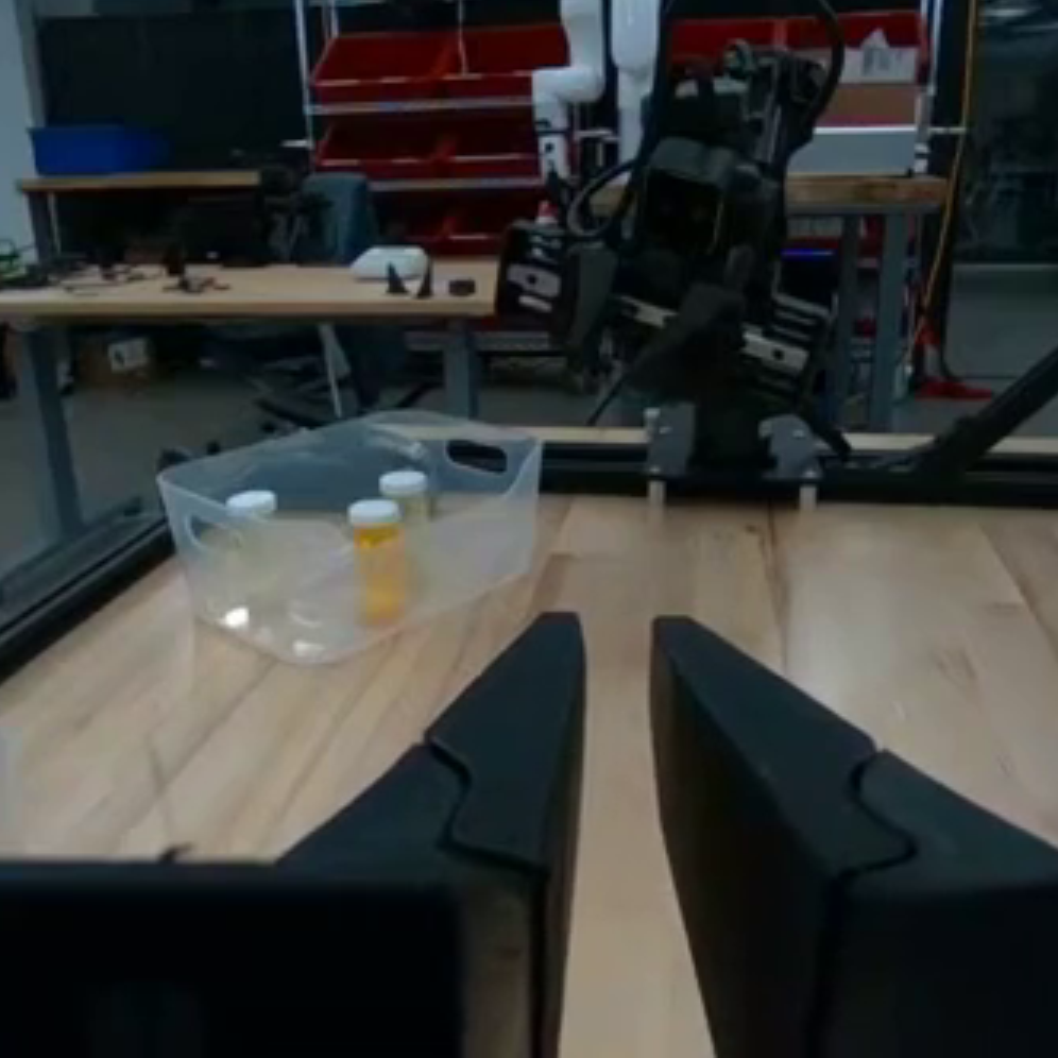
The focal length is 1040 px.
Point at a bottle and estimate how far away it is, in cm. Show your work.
Position in the image: (374, 514)
Edges: (372, 502), (388, 622)
Size in the image = √((388 - 372)² + (622 - 502)²) = 121 px
Physical size ≈ 6.6 cm
Distance = focal length × physical size / size in the image = 1040 × 6.6 / 121 = 56.7 cm
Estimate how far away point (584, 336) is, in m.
0.538
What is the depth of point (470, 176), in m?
3.638
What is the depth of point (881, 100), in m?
2.443
